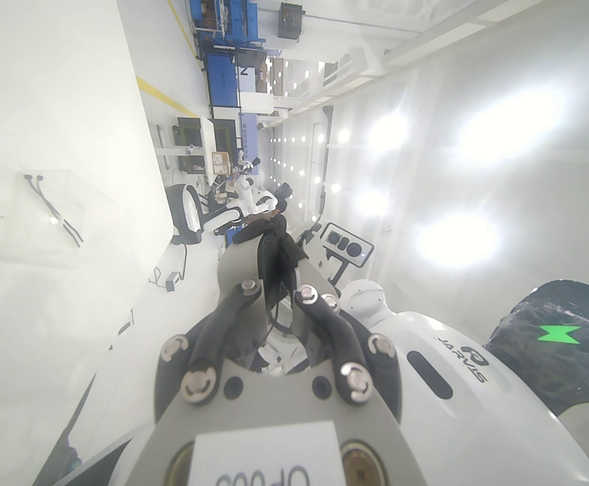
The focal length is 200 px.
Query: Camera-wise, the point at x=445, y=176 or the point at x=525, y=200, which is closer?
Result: The point at x=525, y=200.
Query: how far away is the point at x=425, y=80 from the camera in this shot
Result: 3.64 m.
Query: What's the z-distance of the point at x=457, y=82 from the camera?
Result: 3.19 m.
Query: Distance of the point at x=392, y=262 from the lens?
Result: 4.28 m.
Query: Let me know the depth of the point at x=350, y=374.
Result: 0.06 m.
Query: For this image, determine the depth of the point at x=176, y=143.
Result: 2.94 m.
